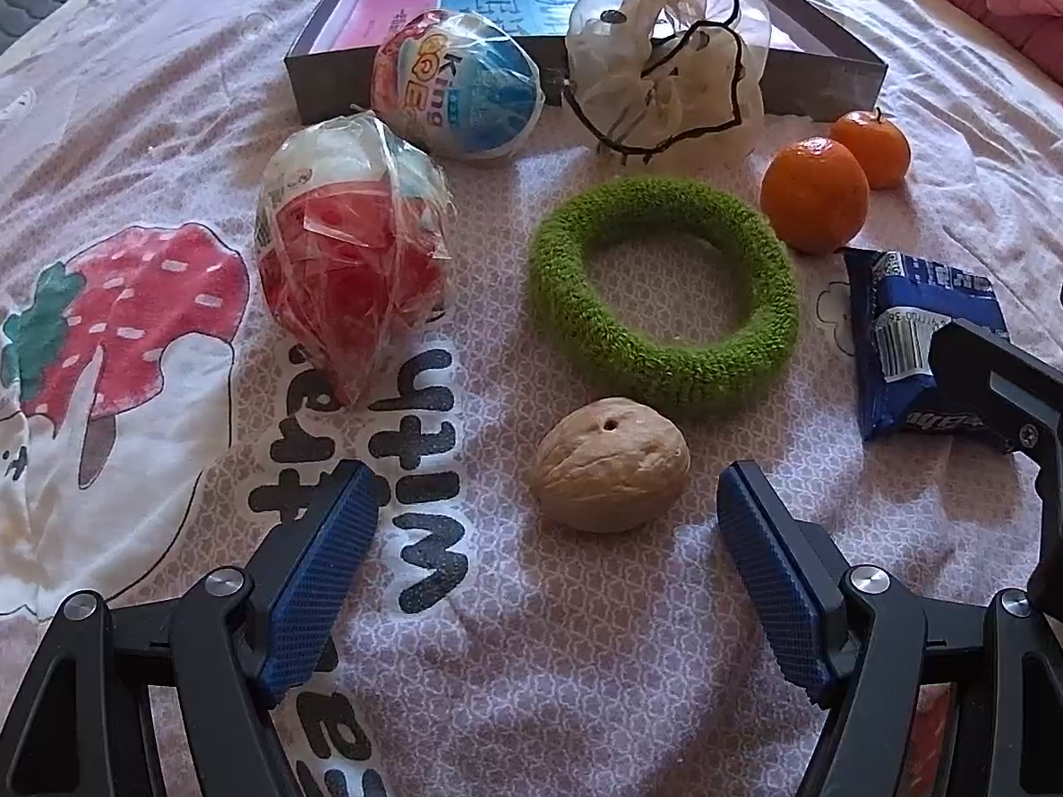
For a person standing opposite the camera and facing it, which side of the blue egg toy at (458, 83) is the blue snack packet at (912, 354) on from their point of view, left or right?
Left
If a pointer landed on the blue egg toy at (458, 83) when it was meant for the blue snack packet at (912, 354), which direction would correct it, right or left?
Right
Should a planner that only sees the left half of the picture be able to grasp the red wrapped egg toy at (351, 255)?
Yes
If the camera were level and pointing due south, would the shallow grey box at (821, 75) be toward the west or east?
West
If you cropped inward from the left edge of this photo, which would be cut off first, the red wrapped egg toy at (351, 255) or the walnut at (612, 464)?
The red wrapped egg toy
